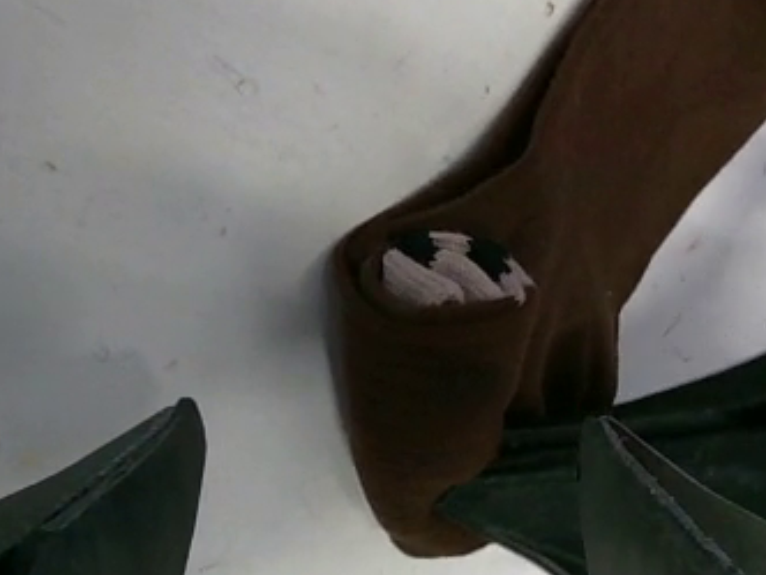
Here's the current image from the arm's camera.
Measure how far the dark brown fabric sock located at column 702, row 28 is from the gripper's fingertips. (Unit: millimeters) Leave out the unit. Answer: 143
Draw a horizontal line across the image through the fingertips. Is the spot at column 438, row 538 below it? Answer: yes
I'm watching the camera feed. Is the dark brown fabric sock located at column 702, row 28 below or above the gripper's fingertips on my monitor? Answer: above
